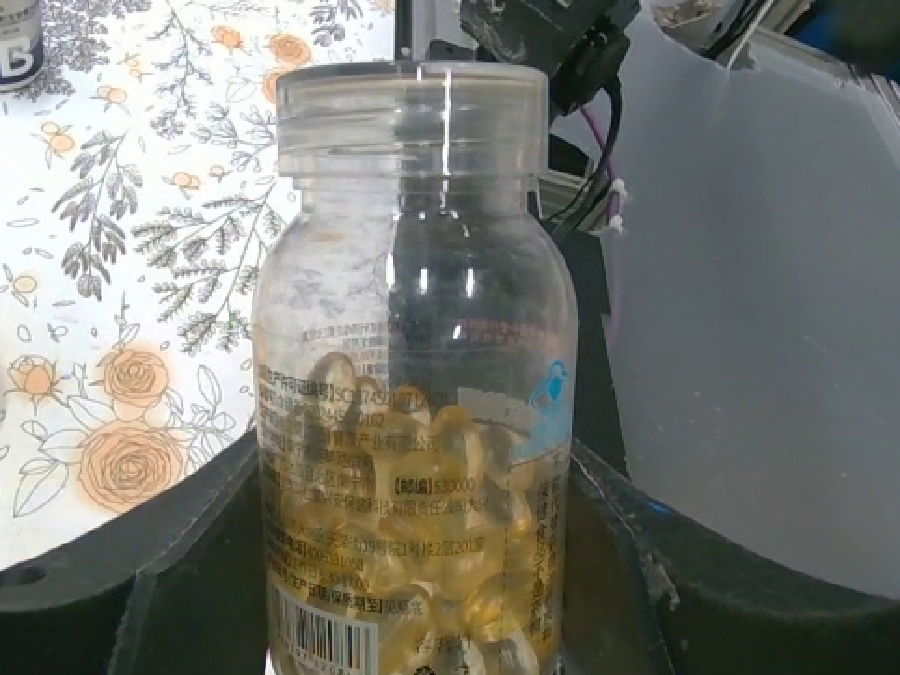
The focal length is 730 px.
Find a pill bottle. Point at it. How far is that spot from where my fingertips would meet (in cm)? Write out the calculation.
Where the fingertips would meet: at (416, 444), depth ≈ 14.9 cm
Pill bottle: at (414, 321), depth ≈ 9.6 cm
Forward = object depth - fingertip depth = 9.6 - 14.9 = -5.3 cm
Right of the fingertips ≈ 0.0 cm
Down from the fingertips ≈ -2.2 cm
Total distance = √(forward² + right² + down²) = √((-5.3)² + 0.0² + (-2.2)²) = 5.7 cm
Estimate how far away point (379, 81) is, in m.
0.090
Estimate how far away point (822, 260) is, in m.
0.564
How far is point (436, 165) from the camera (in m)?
0.093
